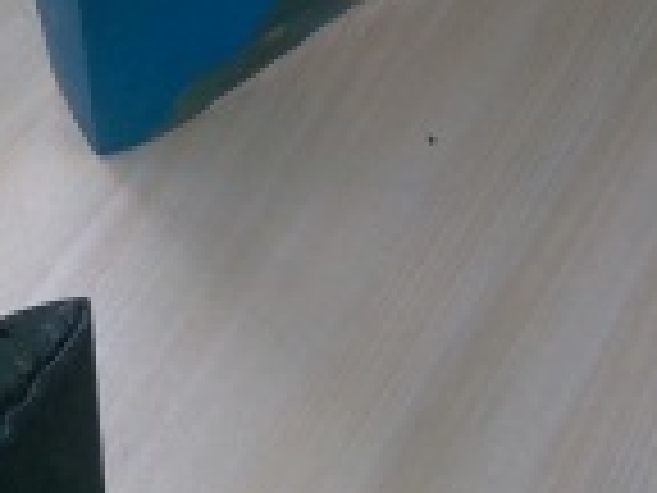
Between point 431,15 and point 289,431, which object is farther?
point 431,15

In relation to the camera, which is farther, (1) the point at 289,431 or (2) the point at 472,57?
(2) the point at 472,57

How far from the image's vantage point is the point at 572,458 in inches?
9.26

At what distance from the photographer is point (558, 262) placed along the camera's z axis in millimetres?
254

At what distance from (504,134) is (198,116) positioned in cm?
8.1

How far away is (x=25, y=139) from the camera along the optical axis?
0.826 feet

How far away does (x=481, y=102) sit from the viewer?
0.883 ft

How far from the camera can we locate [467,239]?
0.254 meters

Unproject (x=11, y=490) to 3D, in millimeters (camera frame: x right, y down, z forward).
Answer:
(-24, 19, 74)

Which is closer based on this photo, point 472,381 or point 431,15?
point 472,381

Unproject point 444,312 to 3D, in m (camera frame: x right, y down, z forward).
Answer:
(0.029, 0.017, 0.246)

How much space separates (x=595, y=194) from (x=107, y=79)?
5.13 inches

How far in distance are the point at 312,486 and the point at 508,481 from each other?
47mm

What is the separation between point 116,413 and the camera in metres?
0.228

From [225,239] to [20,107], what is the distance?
0.209ft

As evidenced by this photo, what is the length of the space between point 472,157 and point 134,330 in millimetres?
98

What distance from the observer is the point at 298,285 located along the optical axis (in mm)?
244

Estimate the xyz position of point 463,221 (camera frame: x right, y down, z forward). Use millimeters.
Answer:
(34, -6, 255)

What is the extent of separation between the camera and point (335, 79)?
267 millimetres

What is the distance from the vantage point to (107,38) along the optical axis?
192 mm

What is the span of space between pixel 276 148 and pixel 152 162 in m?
0.032
